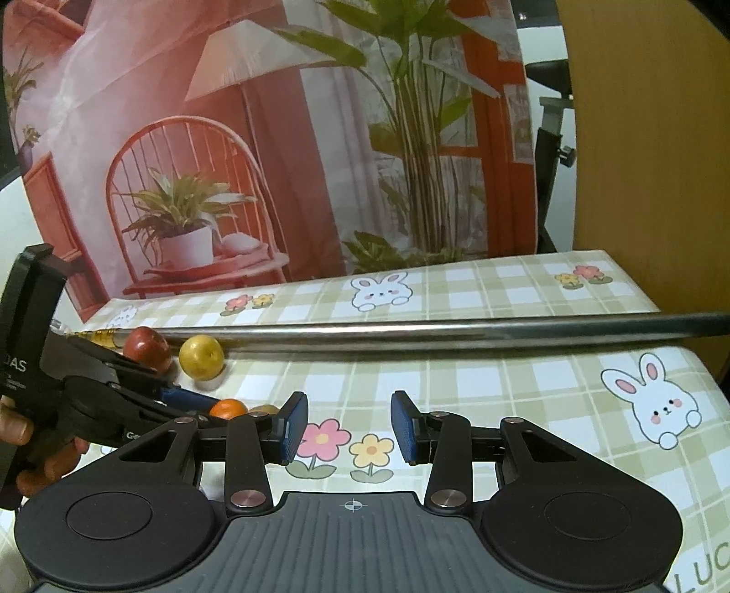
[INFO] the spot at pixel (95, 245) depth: 689 millimetres
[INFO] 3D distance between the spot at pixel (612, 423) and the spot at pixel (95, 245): 1025 millimetres
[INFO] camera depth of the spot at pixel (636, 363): 219 millimetres
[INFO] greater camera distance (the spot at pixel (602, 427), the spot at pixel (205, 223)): The spot at pixel (205, 223)
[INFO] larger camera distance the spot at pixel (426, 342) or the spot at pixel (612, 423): The spot at pixel (426, 342)
